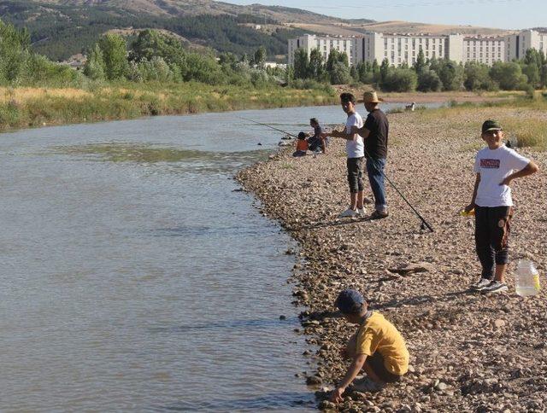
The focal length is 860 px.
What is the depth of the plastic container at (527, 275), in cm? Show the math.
Edges: (527, 259), (527, 296)
True size ≈ 36.1 cm
Size in pixels = 296 - 259 = 37 px
Depth = focal length * true size / size in pixels = 860 * 36.1 / 37 = 839.1 cm
